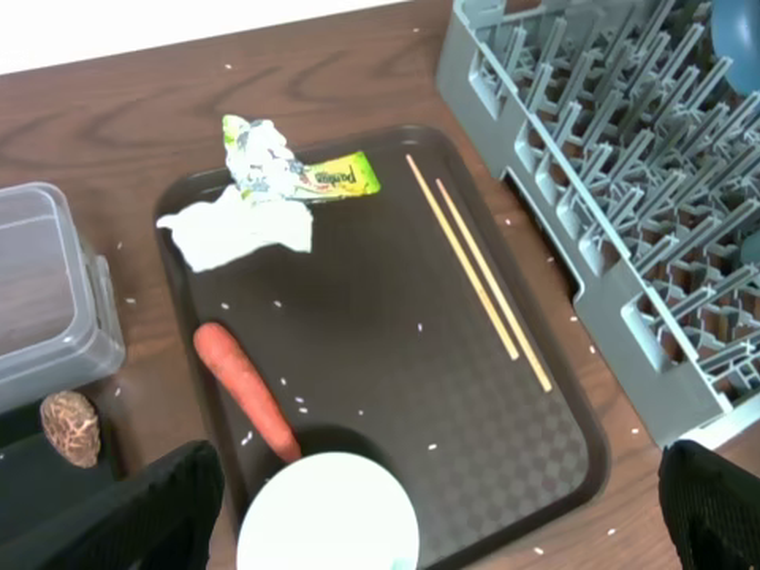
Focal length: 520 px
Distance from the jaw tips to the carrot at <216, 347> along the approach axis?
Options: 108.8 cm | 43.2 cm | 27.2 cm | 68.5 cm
27.2 cm
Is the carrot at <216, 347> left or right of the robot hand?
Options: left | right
left
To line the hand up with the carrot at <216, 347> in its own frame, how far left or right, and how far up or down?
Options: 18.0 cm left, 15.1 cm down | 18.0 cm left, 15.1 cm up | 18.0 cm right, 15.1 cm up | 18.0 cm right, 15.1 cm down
18.0 cm left, 15.1 cm down
